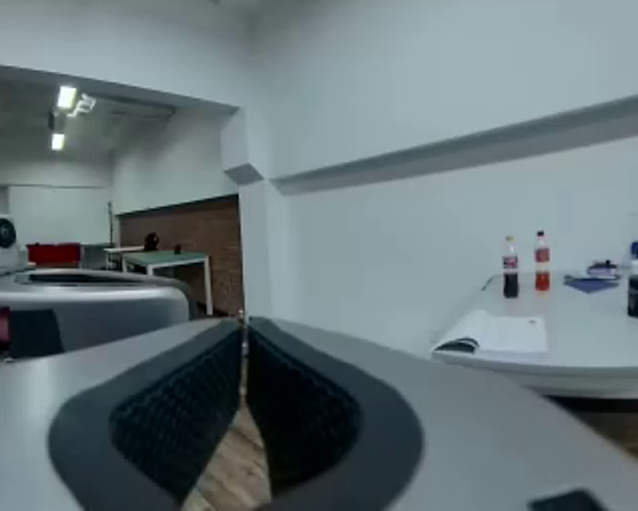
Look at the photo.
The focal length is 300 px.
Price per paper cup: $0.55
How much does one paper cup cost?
$0.55
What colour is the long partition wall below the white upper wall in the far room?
Brown
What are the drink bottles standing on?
They are standing on a white table against a white wall.
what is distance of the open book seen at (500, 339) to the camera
0.86 m
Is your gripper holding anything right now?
No, the gripper isn't holding anything.
